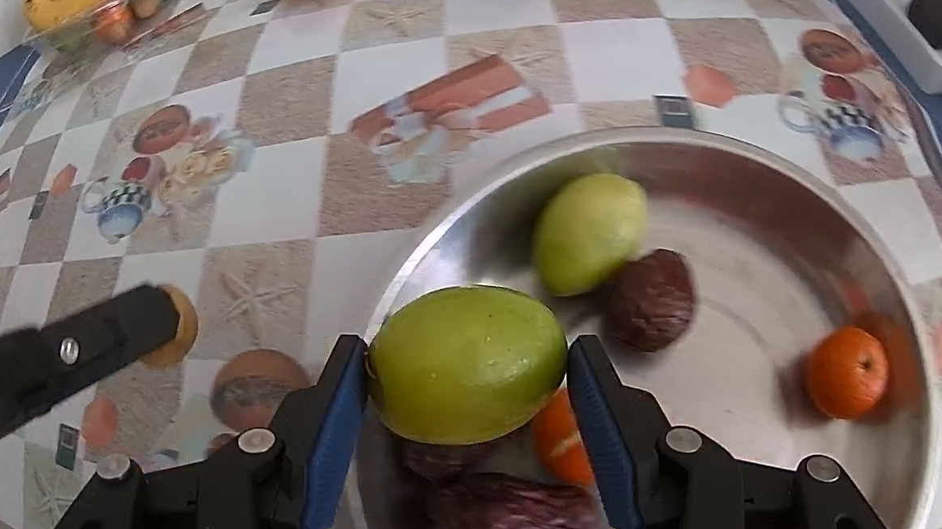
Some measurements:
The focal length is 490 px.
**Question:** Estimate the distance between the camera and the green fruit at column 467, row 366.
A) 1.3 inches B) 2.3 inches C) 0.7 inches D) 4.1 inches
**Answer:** D

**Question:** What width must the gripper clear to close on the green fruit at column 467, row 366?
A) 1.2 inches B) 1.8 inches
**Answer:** B

